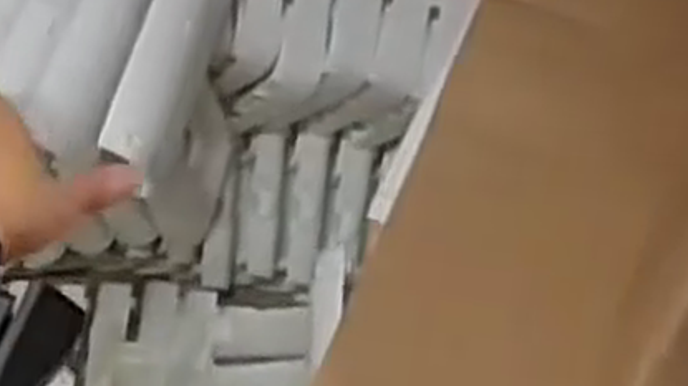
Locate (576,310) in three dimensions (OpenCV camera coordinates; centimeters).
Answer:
(11.9, 6.1, 69.9)

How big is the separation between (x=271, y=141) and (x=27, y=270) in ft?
0.65

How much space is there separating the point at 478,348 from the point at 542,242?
0.07 m

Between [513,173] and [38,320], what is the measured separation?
0.972 ft

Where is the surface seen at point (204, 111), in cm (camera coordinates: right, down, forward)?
(-9.5, -5.6, 90.3)

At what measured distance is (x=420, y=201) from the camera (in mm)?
735

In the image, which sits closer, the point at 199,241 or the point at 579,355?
the point at 579,355

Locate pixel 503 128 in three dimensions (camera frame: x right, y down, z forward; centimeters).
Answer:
(8.7, -3.6, 73.8)

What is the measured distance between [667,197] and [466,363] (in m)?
0.13

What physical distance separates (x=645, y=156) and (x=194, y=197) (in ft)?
1.12

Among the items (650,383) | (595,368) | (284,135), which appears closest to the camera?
(650,383)

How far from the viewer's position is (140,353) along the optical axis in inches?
34.70

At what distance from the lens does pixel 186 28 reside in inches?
31.75

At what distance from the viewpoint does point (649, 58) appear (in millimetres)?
717

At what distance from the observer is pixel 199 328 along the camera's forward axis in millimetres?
890

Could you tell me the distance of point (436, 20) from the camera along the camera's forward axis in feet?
2.81

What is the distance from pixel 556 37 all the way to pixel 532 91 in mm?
33

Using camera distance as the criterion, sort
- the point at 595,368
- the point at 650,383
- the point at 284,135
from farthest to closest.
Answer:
the point at 284,135 > the point at 595,368 > the point at 650,383

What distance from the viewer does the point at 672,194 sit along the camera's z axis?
2.272 feet

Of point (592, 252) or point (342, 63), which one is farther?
point (342, 63)

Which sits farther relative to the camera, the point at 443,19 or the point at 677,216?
the point at 443,19

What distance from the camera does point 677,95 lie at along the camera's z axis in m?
0.71

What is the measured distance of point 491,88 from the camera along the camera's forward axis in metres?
0.75
